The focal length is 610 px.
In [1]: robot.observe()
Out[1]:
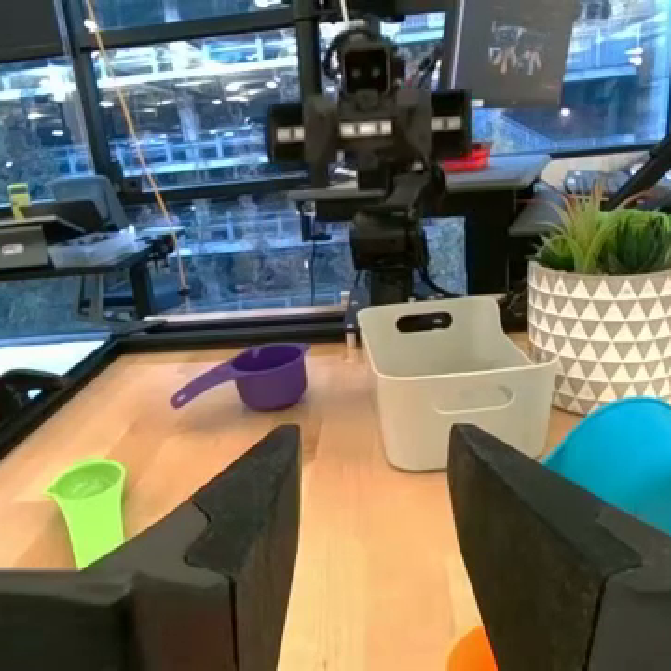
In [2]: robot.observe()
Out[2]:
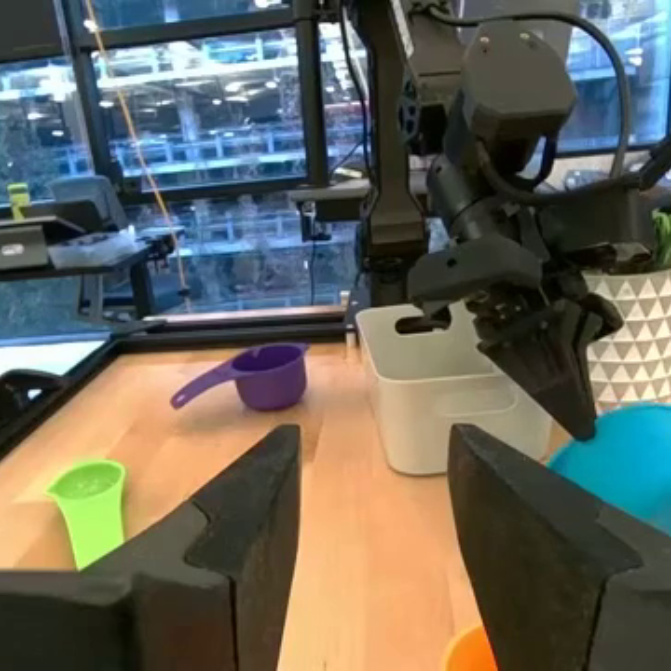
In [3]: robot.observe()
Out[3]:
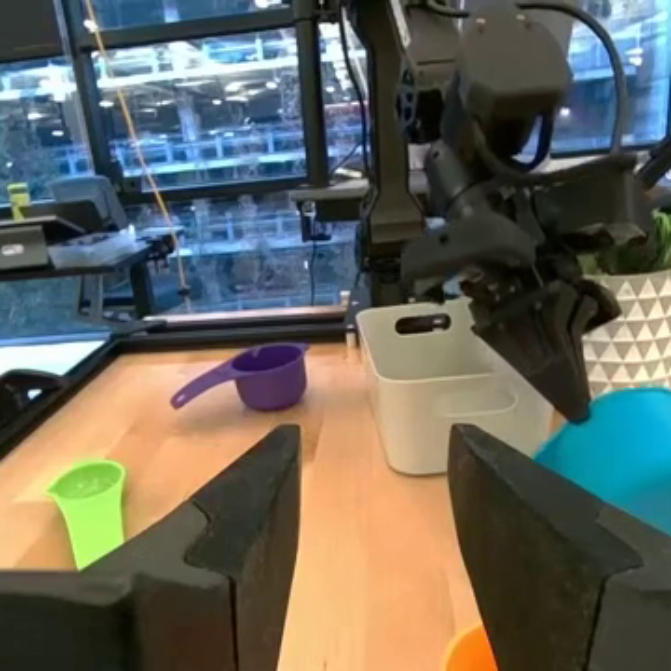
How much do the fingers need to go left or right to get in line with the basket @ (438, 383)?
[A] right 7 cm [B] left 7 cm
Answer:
A
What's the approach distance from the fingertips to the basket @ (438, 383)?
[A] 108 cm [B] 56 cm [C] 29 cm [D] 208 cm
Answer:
C
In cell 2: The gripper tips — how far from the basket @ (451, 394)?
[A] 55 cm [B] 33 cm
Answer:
B
